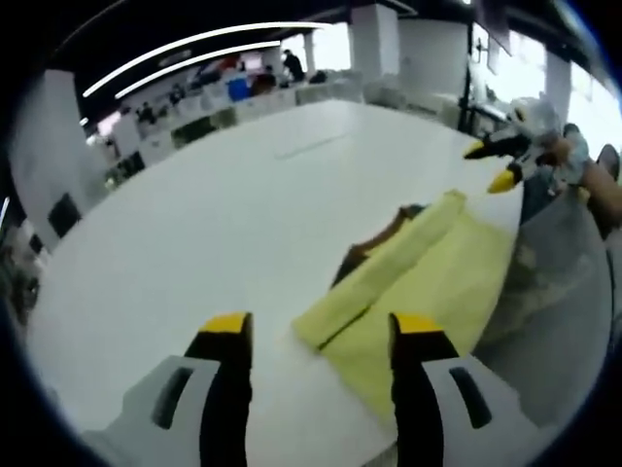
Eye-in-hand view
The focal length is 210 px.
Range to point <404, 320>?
9.3 cm.
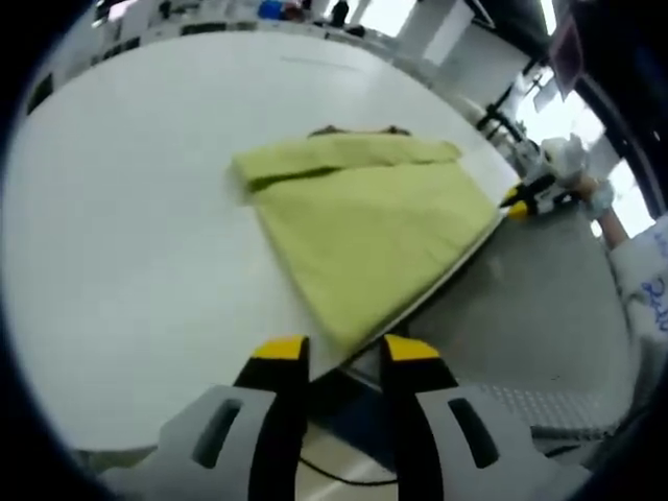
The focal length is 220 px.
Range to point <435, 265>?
17.7 cm.
